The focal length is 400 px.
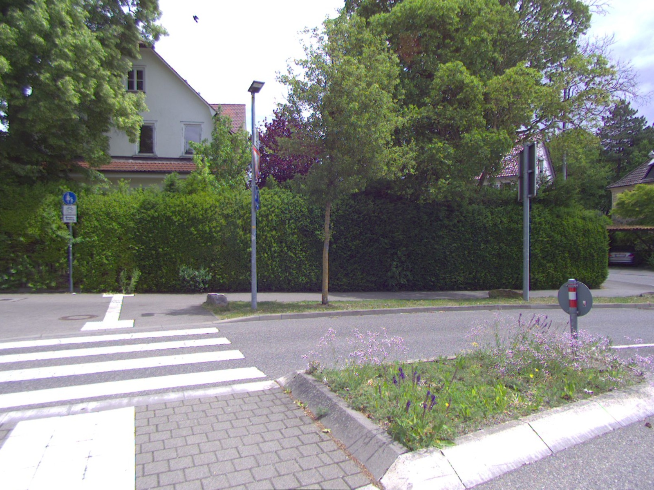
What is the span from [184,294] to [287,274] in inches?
138

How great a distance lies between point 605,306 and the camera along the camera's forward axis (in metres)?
11.0

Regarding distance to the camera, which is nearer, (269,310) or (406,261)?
(269,310)

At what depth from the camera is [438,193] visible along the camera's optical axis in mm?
13964

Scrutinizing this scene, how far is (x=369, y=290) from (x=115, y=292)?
8.22 meters

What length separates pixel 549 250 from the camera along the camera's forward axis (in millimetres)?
16477

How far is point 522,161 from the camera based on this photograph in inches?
480

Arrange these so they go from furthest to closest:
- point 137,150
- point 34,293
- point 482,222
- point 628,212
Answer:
point 628,212 → point 137,150 → point 482,222 → point 34,293

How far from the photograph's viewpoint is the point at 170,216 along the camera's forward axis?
43.8 ft

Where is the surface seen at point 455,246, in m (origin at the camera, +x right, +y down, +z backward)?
(4.90, 0.05, -15.54)

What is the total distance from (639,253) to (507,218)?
22.8m

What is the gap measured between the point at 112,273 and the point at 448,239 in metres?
12.0

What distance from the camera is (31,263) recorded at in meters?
12.9

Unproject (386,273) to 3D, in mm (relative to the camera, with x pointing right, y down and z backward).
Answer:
(2146, 1009, -14811)

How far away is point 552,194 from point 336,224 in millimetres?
9742

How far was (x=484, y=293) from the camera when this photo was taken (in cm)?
1331

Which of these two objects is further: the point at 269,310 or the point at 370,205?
the point at 370,205

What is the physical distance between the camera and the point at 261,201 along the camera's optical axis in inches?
552

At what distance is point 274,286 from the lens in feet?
46.8

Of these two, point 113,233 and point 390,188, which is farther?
point 390,188

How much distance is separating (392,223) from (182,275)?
759 cm

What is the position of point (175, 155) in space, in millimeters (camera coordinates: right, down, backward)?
(-7320, -4157, -19119)

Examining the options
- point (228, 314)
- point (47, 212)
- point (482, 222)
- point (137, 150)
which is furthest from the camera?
point (137, 150)
